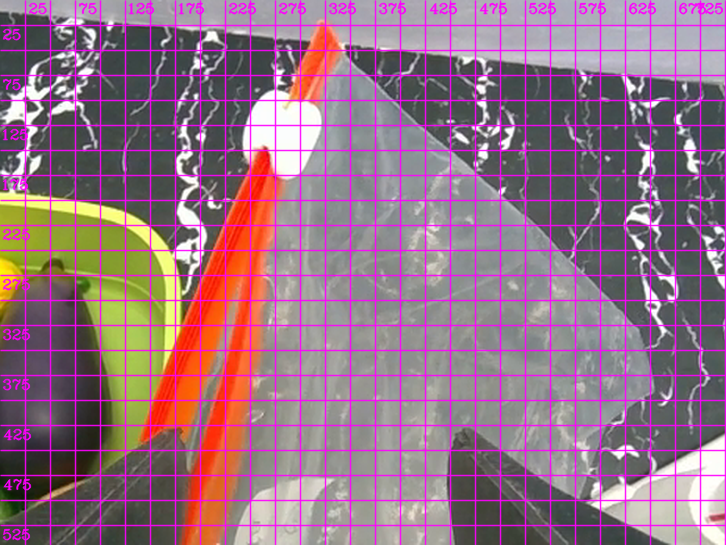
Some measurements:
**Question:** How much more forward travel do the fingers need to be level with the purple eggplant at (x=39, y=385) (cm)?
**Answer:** About 15.0cm

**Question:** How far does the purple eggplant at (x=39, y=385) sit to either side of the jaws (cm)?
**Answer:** Left: 14.9cm

